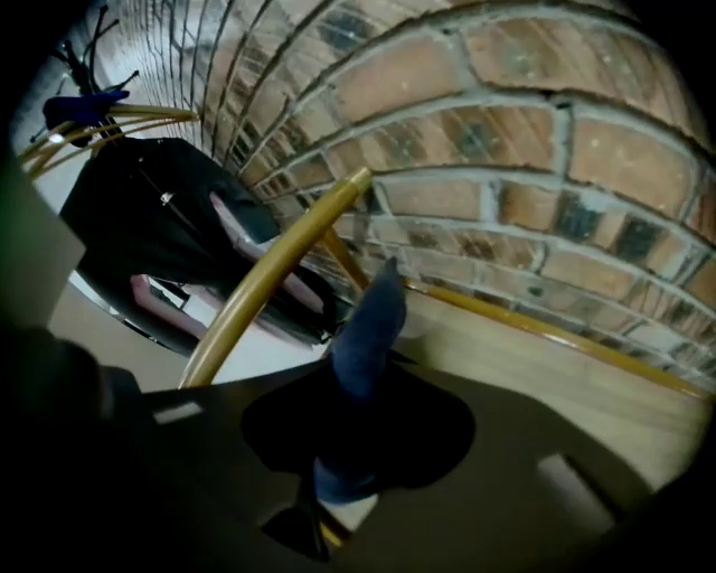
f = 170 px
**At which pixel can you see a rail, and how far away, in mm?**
(267, 280), 125 mm

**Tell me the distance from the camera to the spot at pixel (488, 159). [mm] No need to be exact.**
98 mm

